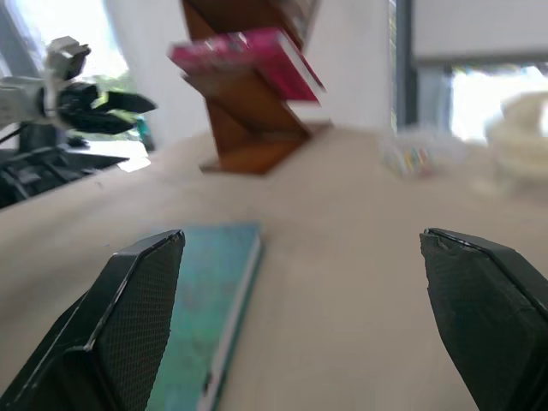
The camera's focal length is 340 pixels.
The z-distance from the camera to the surface at (311,21) is 62.9 centimetres.
The surface at (133,390) sits 6.6 centimetres from the camera.
The surface at (112,307) has a depth from the camera of 6.2 centimetres.
The surface at (131,273) is at a depth of 6.9 centimetres.
